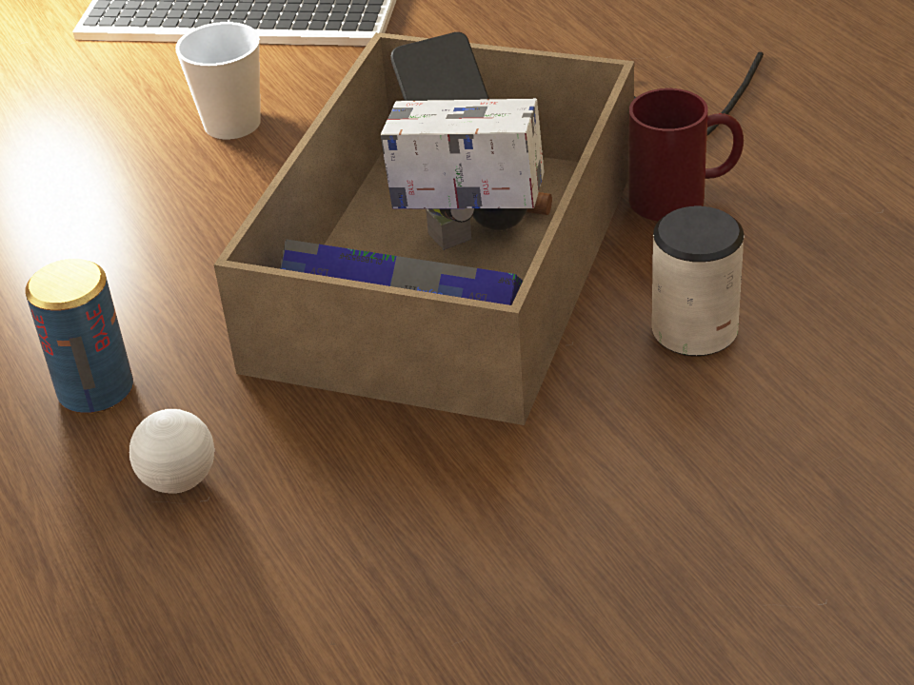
For this photo, is the block located at (447,230) or the ball located at (171,451) closer to the camera?
[a] the ball
[b] the block
a

For this photo, is the spot at (43,404) or the cup located at (225,83) closer to the camera?
[a] the cup located at (225,83)
[b] the spot at (43,404)
b

For this photo, is the spot at (129,215) or the spot at (526,151) closer to the camera?
[a] the spot at (526,151)
[b] the spot at (129,215)
a

For this photo, is the spot at (383,271) or the spot at (200,29) closer to the camera?
[a] the spot at (383,271)
[b] the spot at (200,29)
a

For this photo, is the spot at (329,72) or the spot at (882,249) closer to the camera?
[a] the spot at (329,72)
[b] the spot at (882,249)
b

Estimate the distance from the camera to the mug located at (674,152).
[a] 12.2 ft
[b] 4.9 ft
[c] 7.7 ft
[d] 19.4 ft
b

